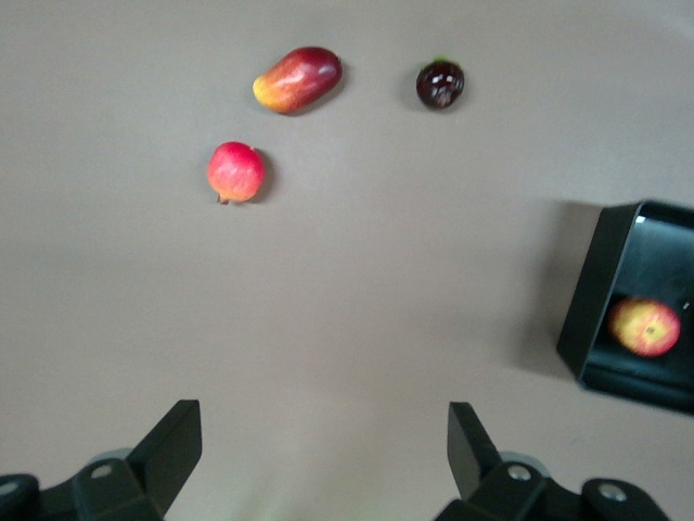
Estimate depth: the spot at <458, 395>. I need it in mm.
641mm
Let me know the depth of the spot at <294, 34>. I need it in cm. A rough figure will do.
58cm
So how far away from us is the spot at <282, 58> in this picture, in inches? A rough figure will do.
23in
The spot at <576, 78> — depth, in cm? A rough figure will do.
55cm
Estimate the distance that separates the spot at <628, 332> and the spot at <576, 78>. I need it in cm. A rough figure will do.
34cm
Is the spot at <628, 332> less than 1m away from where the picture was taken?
yes
